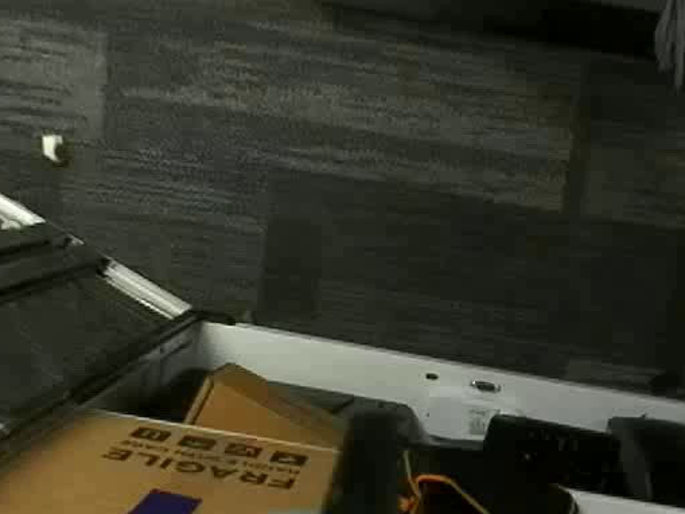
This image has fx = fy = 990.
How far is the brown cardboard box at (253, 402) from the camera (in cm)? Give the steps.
True span ≈ 13.5 cm
Edge pixels: (198, 392), (335, 417)
Apparent span = sqrt((335 - 198)^2 + (417 - 392)^2) = 139 px
Depth = focal length * true span / apparent span = 990 * 13.5 / 139 = 96.2 cm
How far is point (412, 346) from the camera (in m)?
1.223
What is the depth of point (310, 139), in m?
1.185
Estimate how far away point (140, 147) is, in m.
1.193
